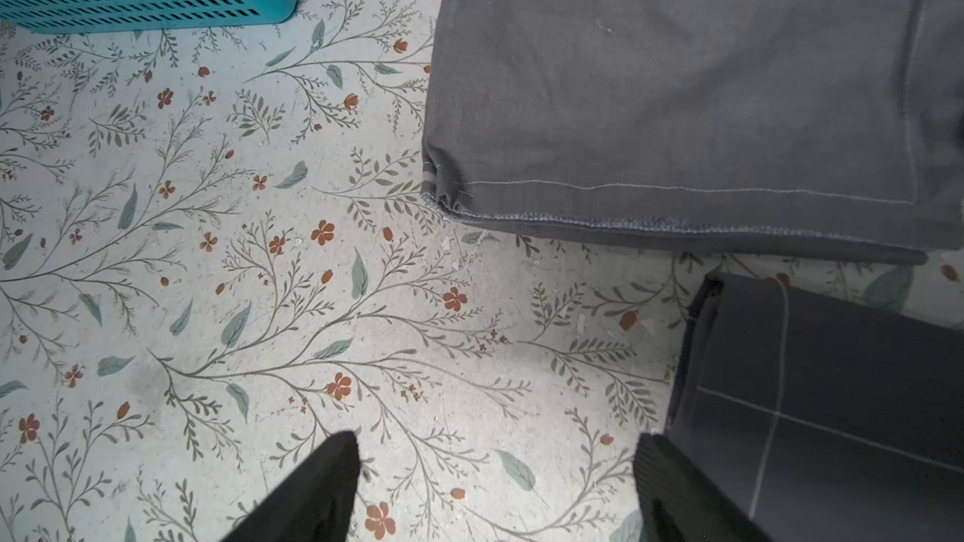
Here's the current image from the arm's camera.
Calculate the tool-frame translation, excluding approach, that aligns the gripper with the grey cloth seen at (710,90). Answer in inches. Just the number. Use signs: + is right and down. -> +4.5, -2.8
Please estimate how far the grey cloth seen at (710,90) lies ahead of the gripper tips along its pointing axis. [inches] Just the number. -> 6.0
